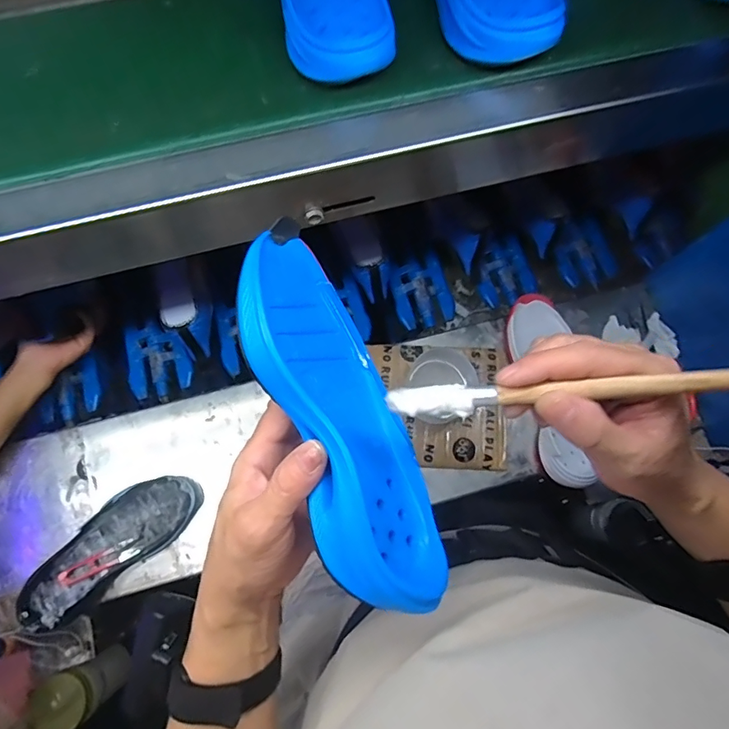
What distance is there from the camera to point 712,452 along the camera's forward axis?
0.627m

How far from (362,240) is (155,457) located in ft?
1.431

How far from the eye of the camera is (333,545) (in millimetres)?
261

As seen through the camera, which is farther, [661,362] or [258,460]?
[258,460]

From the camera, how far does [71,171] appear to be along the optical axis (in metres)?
0.349

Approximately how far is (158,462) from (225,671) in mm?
435

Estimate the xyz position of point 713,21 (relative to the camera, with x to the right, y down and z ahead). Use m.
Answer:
(0.285, -0.280, 0.392)

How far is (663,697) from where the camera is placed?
0.204 metres

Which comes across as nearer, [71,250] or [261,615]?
[261,615]

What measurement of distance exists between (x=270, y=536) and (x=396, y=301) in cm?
56.5

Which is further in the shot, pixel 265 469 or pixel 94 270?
pixel 94 270

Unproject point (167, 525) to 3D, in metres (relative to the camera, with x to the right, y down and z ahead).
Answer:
(-0.266, 0.217, 0.649)

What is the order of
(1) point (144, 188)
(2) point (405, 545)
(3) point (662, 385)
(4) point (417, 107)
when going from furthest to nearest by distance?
1. (4) point (417, 107)
2. (1) point (144, 188)
3. (2) point (405, 545)
4. (3) point (662, 385)

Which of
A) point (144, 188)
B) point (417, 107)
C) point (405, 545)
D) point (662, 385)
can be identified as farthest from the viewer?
point (417, 107)

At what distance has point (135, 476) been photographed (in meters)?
0.670

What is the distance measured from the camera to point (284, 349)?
28.1cm

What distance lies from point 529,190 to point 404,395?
0.638 meters

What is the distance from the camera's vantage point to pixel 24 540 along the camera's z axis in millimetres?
644

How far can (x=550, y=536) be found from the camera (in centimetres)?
42.6

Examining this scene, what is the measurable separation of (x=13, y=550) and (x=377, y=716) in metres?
0.619

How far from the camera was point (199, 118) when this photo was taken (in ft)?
1.181

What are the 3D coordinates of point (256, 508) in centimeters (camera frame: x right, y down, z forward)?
(-6.1, 8.0, 26.9)
